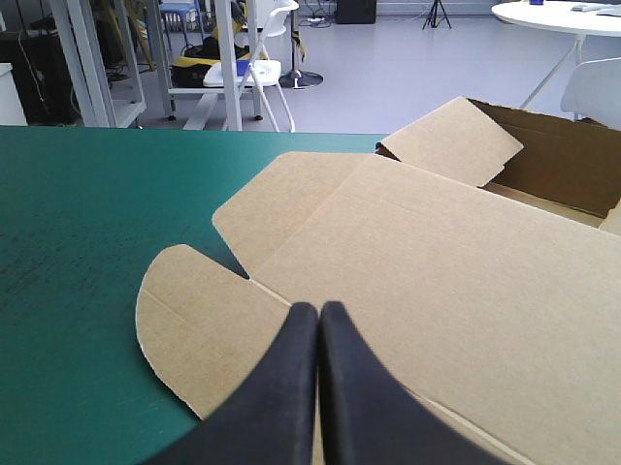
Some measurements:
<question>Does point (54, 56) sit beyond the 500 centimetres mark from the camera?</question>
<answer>no</answer>
